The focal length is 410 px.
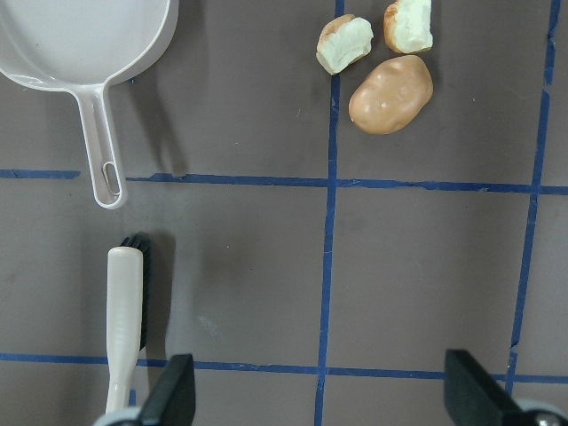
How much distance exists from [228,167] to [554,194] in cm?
38.2

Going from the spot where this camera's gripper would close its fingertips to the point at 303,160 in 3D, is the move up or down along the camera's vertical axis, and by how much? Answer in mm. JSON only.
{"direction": "up", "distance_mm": 120}

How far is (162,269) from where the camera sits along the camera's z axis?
0.51m

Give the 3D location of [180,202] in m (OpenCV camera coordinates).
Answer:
(-0.127, -0.012, 0.497)

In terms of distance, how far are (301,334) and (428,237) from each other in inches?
7.70

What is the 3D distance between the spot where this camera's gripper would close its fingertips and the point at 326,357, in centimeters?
38.4

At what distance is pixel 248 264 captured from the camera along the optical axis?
1.659 ft

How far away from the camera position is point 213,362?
528 millimetres

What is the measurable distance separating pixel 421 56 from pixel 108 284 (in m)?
0.43

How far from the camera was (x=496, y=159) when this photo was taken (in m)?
0.48

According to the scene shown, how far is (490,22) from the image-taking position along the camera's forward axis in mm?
453

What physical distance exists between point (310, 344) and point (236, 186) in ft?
0.71

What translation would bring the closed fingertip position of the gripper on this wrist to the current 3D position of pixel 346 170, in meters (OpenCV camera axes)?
(0.059, -0.107, 0.323)

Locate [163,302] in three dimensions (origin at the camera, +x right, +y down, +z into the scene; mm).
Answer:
(-153, 112, 518)

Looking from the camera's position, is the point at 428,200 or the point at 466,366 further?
the point at 428,200

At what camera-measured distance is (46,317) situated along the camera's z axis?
0.53 meters

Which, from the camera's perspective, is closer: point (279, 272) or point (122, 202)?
point (122, 202)

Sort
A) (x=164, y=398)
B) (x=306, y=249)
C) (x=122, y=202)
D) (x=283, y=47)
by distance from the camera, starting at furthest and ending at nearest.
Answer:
(x=306, y=249), (x=283, y=47), (x=122, y=202), (x=164, y=398)

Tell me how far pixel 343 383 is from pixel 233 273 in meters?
0.20

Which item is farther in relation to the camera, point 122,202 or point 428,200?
point 428,200

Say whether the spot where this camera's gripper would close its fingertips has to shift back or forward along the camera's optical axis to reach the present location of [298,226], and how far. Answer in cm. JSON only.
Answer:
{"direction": "forward", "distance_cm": 33.6}

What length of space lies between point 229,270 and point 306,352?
14.3 cm

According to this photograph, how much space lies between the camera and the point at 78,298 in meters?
0.52

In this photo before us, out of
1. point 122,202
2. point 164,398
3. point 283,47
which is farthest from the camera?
point 283,47

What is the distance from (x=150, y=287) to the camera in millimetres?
516

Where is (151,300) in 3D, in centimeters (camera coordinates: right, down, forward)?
(-16.9, 11.0, 51.8)

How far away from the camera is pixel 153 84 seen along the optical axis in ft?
1.56
